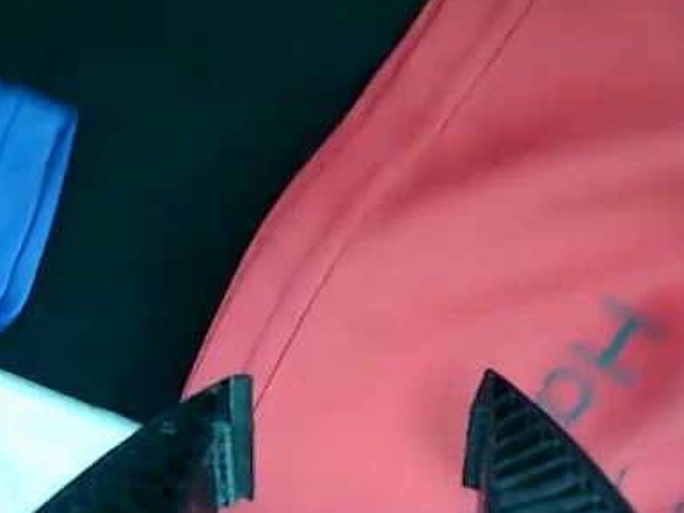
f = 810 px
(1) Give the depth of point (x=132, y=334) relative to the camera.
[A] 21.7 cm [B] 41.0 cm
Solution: A
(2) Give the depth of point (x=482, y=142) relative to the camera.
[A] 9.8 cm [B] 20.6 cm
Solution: B
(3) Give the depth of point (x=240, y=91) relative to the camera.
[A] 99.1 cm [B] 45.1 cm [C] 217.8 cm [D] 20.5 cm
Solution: D
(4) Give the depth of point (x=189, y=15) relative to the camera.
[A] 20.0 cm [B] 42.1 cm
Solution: A
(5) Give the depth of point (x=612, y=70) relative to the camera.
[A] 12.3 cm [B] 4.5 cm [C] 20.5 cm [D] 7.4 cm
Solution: C
